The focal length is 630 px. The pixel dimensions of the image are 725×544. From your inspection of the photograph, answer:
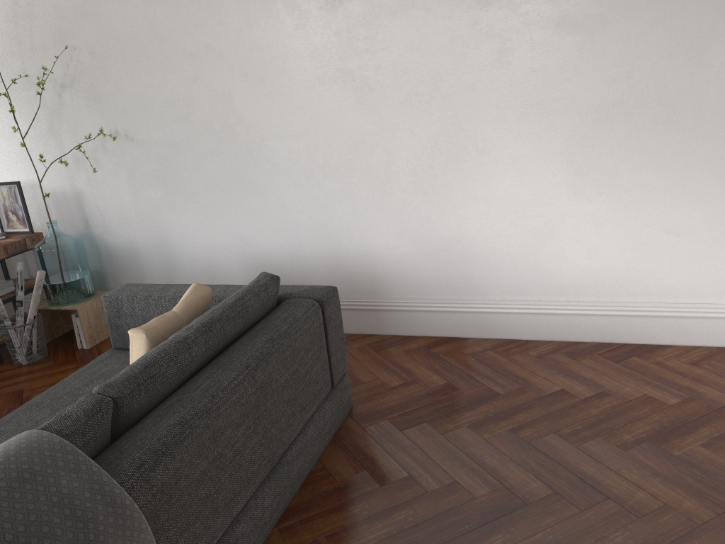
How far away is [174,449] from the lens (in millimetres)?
1795

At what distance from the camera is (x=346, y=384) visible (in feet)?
10.1

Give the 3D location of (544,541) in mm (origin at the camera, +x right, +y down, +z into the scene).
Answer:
(622, 872, 2142)

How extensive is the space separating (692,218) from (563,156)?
0.72 metres

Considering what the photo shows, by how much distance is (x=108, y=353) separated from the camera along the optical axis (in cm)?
316

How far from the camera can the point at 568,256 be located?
3.47m

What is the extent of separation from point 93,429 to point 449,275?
7.92 feet

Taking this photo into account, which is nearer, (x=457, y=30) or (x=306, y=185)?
(x=457, y=30)

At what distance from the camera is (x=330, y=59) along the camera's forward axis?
3.53m

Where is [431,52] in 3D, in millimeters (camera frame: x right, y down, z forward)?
(368, -1241, 3346)

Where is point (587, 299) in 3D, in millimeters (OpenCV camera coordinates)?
(1261, 76, 3520)

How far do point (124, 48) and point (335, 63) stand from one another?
1.41m

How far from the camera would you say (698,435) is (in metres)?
2.62

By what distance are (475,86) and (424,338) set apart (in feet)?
4.90

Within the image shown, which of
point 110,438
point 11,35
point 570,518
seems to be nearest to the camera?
point 110,438

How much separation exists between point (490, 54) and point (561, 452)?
79.1 inches

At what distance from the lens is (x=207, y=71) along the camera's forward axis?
379 centimetres

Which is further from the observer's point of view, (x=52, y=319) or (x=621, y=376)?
(x=52, y=319)

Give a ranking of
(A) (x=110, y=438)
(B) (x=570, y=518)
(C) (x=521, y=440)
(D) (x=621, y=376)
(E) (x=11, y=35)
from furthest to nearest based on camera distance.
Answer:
(E) (x=11, y=35), (D) (x=621, y=376), (C) (x=521, y=440), (B) (x=570, y=518), (A) (x=110, y=438)

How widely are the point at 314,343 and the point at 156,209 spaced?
209 cm

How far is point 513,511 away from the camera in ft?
7.54

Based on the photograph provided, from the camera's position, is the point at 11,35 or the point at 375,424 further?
the point at 11,35

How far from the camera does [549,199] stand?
3406 mm
